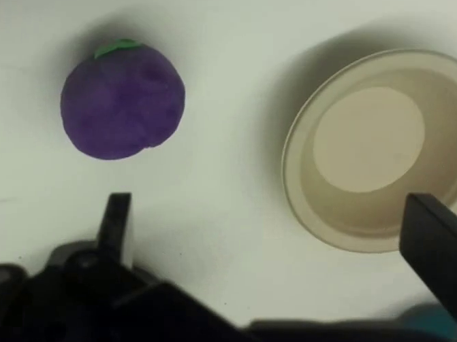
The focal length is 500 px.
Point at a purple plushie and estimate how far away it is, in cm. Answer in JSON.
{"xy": [123, 94], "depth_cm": 29.2}
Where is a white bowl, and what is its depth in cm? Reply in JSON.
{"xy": [396, 131], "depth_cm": 38.6}
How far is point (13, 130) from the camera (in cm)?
36.3
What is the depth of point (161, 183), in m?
0.39
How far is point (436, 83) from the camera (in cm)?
34.3
